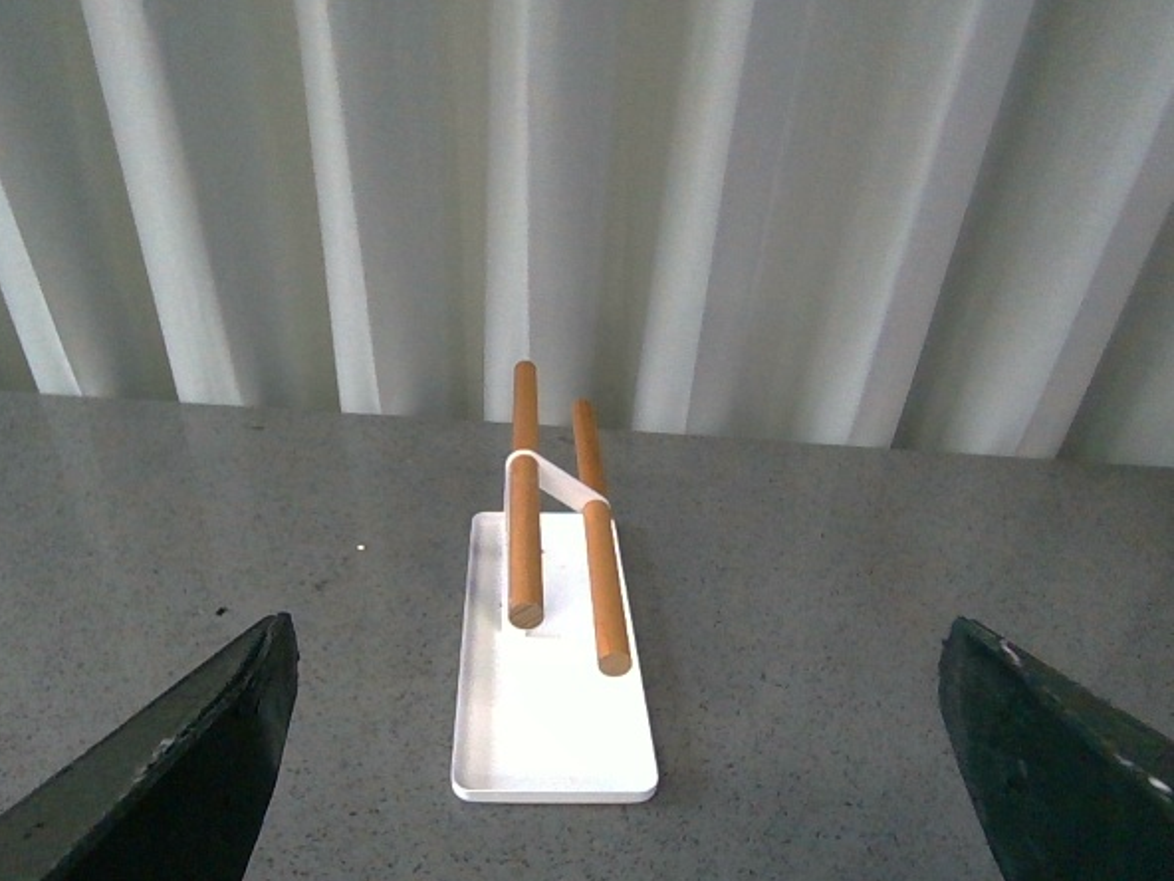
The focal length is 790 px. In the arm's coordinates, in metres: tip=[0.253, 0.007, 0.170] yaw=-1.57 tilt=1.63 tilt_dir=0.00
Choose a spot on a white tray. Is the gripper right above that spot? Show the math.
White tray: at (550, 729)
Going straight down, the gripper lands: below the image
Error right in the image ≈ 0.005 m
Error up in the image ≈ 0.248 m
Image right, in the arm's axes = (cos(yaw), sin(yaw)) = (cos(-1.57), sin(-1.57)) = (0.001, -1.000)
Image up, in the arm's axes = (-sin(yaw), cos(yaw)) = (1.000, 0.001)
Move = error right × image right + error up × image up = 0.005 × (0.001, -1.000) + 0.248 × (1.000, 0.001) = (0.248, -0.005) m
Goal = tip + move = (0.253, 0.007) + (0.248, -0.005) = (0.501, 0.002) m
Distance to move = √(0.248² + (-0.005)²) = 0.248 m
Lined up (within 0.02 m)? 0.248 ≥ 0.02, so no
